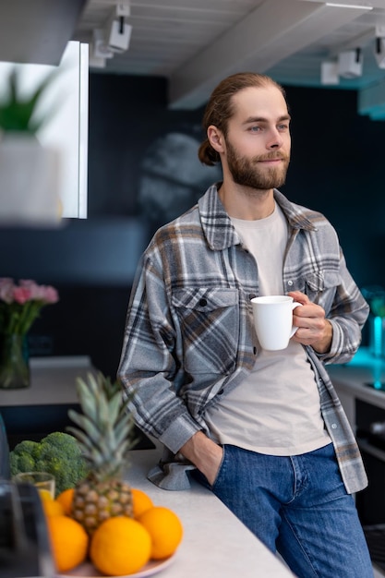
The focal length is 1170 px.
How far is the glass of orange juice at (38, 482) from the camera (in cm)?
197.3
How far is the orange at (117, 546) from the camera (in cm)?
176.2
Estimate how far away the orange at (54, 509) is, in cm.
183.4
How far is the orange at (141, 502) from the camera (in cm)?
189.8
